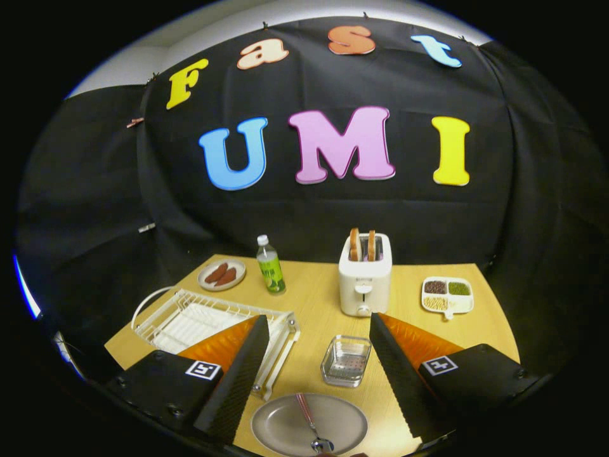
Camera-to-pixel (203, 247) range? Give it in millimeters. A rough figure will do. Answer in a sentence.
The camera is 1020 millimetres from pixel (203, 247).

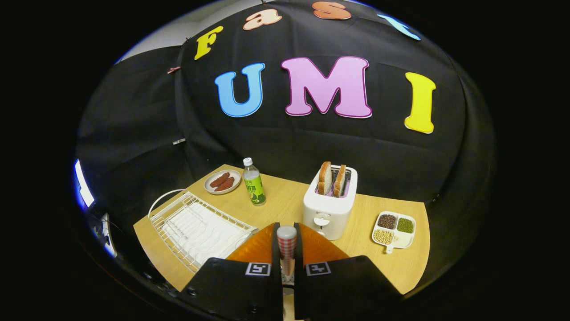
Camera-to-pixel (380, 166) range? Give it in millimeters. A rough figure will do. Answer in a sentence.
The camera is 556 millimetres from pixel (380, 166).

